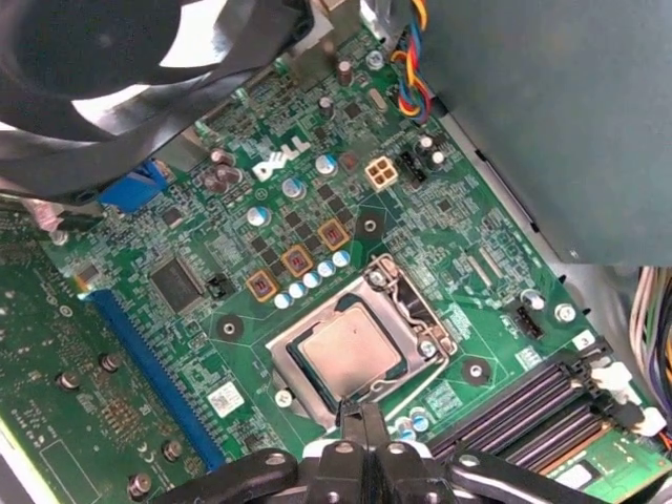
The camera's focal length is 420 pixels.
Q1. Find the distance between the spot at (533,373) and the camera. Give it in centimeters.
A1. 17.0 cm

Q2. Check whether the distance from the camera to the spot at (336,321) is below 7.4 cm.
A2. no

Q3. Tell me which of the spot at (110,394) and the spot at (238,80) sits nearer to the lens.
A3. the spot at (238,80)

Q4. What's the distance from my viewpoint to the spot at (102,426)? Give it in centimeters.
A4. 13.6 cm

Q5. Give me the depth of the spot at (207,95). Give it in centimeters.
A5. 12.9 cm

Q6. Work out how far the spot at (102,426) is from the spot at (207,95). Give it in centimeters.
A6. 11.4 cm

